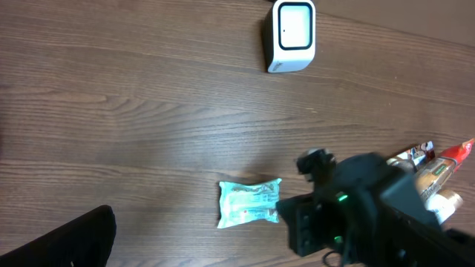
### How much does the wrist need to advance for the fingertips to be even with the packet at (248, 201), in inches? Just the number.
10.9

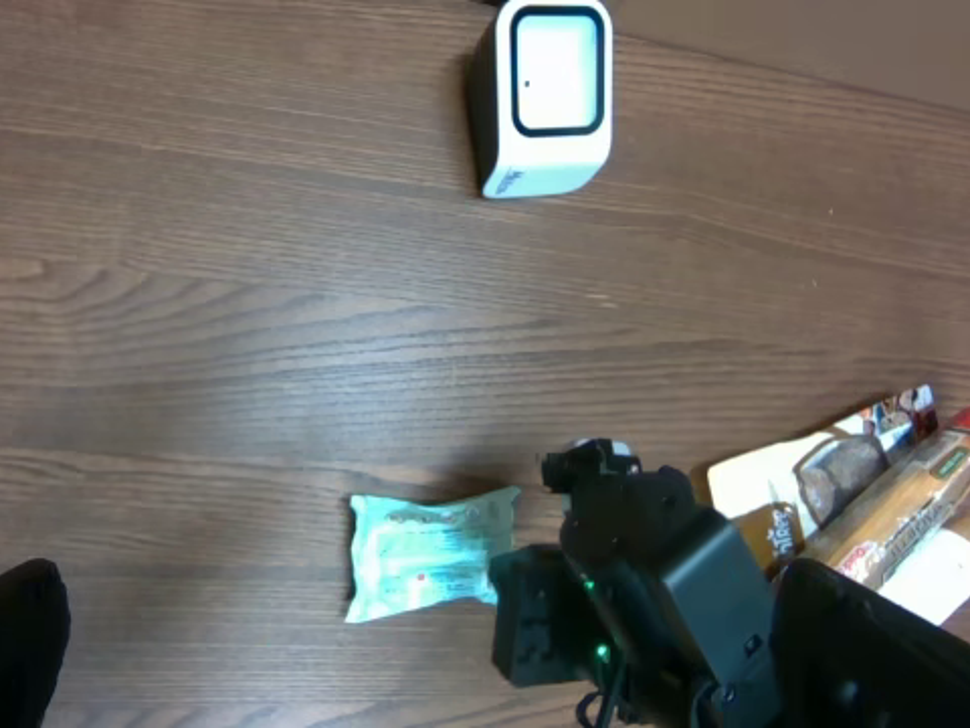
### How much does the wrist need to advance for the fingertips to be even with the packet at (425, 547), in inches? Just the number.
11.4

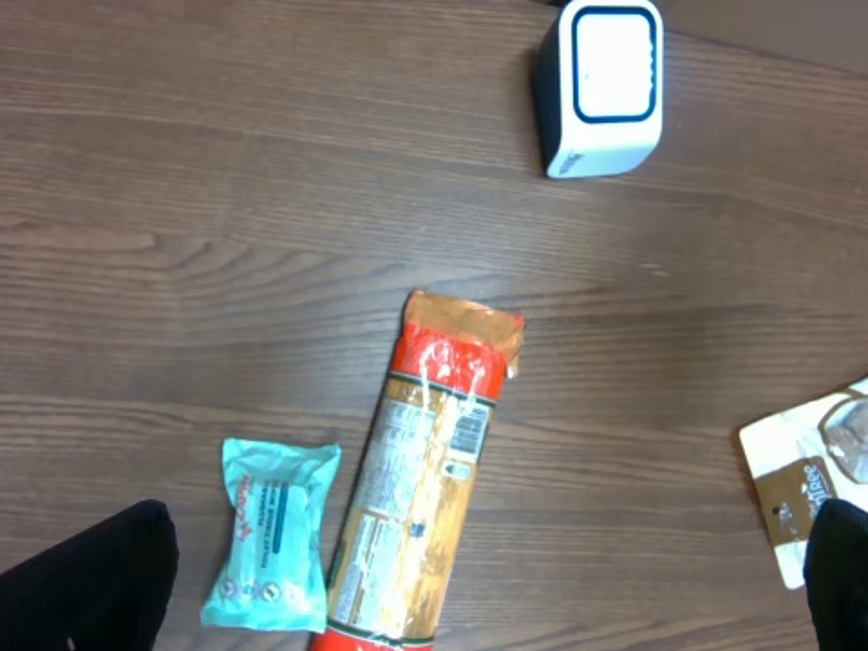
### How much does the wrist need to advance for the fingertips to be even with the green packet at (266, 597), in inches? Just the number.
8.2

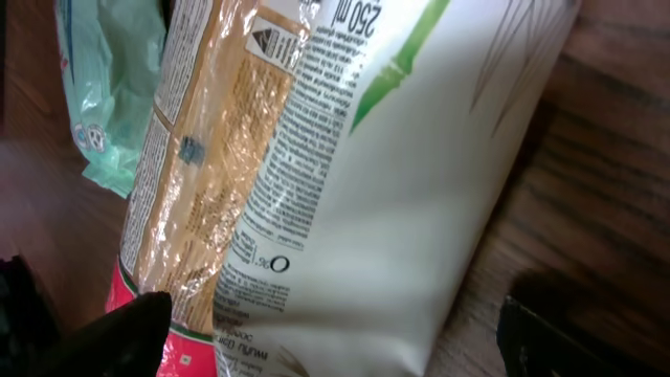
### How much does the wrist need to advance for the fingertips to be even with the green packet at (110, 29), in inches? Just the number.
4.4

